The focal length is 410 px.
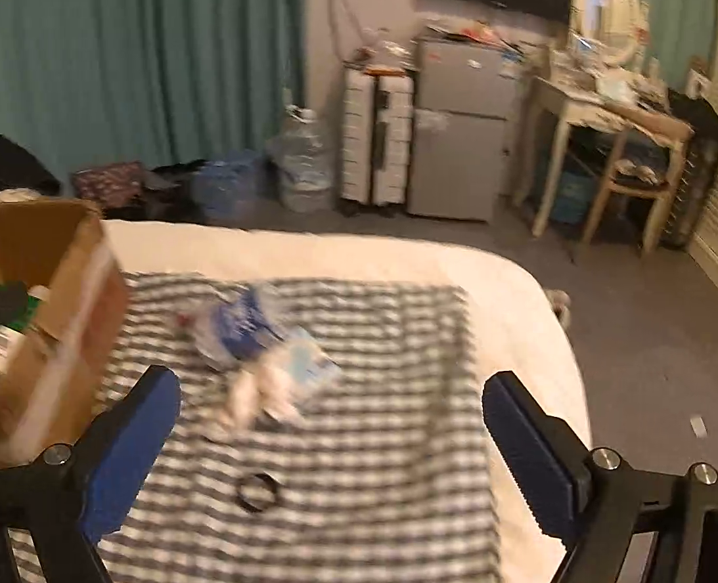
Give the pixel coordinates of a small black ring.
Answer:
(259, 493)

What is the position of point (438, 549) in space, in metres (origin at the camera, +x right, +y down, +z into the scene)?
(0.063, 0.197, 0.260)

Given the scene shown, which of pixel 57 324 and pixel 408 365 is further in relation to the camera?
pixel 408 365

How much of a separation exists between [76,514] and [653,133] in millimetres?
1802

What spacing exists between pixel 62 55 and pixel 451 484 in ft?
6.231

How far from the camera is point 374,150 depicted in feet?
5.247

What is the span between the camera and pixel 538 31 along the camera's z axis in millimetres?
1500

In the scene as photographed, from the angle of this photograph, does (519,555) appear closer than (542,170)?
Yes

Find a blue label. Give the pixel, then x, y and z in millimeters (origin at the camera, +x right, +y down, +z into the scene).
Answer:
(261, 344), at (-89, 49, 365)

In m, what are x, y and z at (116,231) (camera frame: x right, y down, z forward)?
(-0.378, -0.088, 0.548)

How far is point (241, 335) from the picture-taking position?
35.5 cm

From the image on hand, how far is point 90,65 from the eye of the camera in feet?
4.342

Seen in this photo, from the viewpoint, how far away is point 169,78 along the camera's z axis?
1.787 m

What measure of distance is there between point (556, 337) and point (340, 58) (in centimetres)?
174.3

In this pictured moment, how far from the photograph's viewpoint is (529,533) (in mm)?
266

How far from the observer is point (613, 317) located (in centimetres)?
134.5

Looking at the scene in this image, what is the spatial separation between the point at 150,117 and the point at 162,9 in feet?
2.042

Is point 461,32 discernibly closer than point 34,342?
No

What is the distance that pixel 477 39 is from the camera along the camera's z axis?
140.0 centimetres
